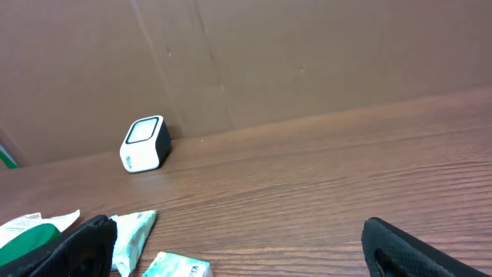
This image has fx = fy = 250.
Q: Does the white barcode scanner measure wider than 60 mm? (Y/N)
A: Y
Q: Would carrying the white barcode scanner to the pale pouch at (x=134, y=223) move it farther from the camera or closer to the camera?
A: Closer
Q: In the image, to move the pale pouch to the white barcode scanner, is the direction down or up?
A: Up
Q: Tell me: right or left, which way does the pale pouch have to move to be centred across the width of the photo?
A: Right
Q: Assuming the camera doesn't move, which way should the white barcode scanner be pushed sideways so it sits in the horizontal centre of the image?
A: Right
